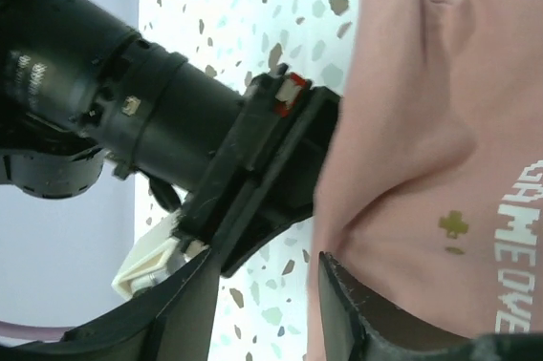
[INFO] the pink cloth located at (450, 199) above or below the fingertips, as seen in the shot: Above.
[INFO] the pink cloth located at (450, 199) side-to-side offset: 9 cm right.
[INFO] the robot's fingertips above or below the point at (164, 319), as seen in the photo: Above.
